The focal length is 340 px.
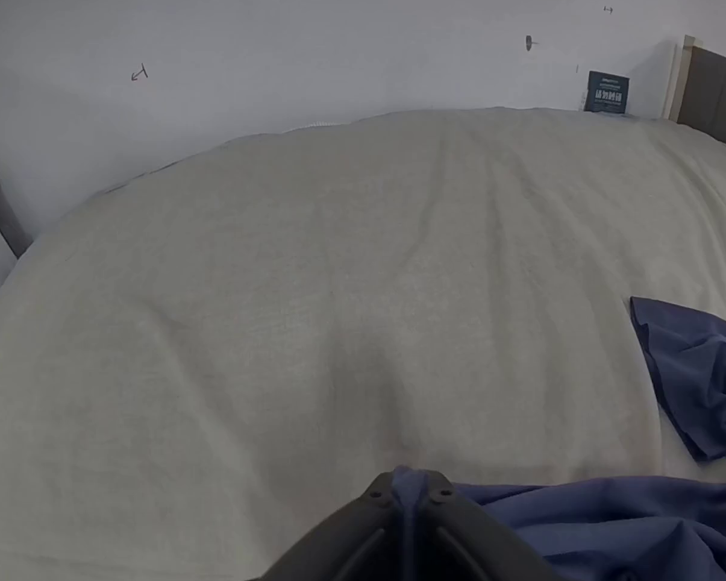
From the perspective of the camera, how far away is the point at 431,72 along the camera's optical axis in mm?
754

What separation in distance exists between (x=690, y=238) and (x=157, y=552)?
0.606 meters

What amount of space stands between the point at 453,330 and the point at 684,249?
12.46 inches

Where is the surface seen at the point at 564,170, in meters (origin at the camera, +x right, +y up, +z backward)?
(0.288, 0.188, -0.431)

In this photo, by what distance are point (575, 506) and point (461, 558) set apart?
0.124 metres

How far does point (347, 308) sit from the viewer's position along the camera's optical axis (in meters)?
0.278

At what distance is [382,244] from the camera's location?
0.335 metres

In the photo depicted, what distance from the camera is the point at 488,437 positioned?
0.183 metres

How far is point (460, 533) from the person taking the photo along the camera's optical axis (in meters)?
0.064

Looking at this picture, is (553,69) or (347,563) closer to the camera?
(347,563)

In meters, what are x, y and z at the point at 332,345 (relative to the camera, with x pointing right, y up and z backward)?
(-0.023, -0.040, -0.252)

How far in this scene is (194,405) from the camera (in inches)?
9.06

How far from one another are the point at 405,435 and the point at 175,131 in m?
0.907

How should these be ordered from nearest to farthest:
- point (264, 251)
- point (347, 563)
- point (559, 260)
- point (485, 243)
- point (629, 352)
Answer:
1. point (347, 563)
2. point (629, 352)
3. point (559, 260)
4. point (485, 243)
5. point (264, 251)

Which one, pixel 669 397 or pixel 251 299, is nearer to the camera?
pixel 669 397

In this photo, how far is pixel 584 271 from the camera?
0.887ft

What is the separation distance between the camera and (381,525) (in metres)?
0.073

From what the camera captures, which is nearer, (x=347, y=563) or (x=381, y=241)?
(x=347, y=563)

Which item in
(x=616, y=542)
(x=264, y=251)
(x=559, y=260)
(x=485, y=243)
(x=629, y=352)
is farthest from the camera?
(x=264, y=251)

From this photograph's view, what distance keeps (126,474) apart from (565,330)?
352 mm

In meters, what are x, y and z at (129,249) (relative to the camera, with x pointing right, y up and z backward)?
(-0.345, 0.069, -0.435)

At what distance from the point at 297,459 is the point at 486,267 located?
0.718 ft

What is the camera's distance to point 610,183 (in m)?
0.395
